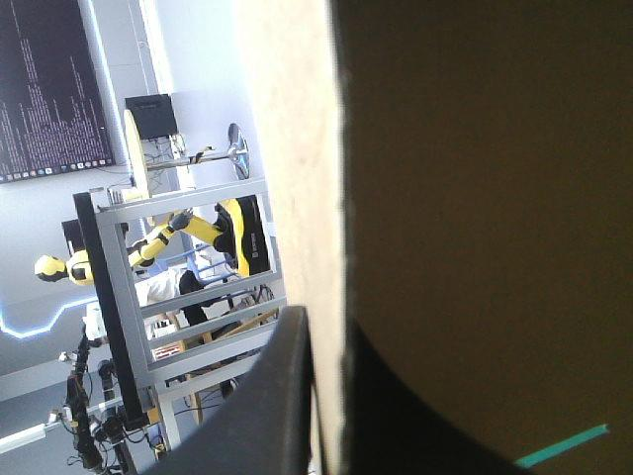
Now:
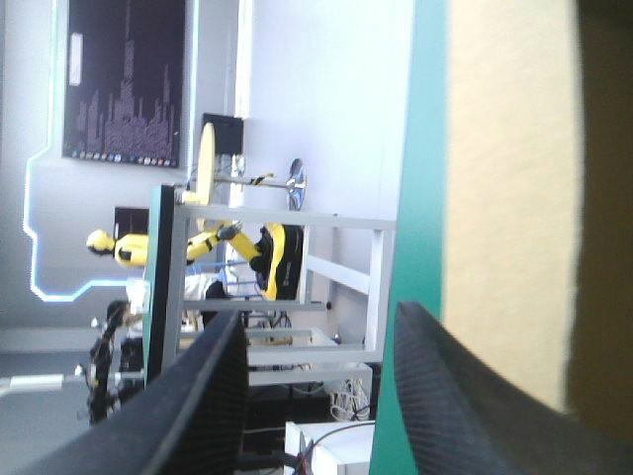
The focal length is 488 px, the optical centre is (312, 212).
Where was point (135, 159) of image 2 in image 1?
[68, 167]
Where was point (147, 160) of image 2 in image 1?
[81, 165]
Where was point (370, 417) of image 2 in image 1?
hidden
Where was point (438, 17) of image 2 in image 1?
out of view
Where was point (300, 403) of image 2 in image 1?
hidden
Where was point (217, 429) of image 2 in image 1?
on the gripper
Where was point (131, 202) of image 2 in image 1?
[75, 211]
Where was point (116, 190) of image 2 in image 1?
[57, 205]
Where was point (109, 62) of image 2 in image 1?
[7, 69]
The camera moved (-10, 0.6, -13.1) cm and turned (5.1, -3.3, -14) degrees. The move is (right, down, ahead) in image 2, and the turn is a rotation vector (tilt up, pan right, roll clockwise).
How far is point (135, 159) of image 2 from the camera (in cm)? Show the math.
In image 1: (68, 167)
Lens distortion: small
Without the rotation = (68, 167) rotated by (-5.1, 3.3, 14) degrees = (116, 158)
Disparity in x = 116 - 135 = -19 px
Pixels from centre = 116 - 312 = -196 px
Depth = (focal length × move right - pixels from centre × move ahead) / disparity = (488 × (-10) - (-196) × (-13.1)) / (-19) = (-4880 - 2567.6) / (-19) = -7447.6 / (-19) = 392.0 cm
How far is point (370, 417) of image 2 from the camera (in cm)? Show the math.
In image 1: hidden, so can't triangulate
Depth by eye ≈ 234.4 cm
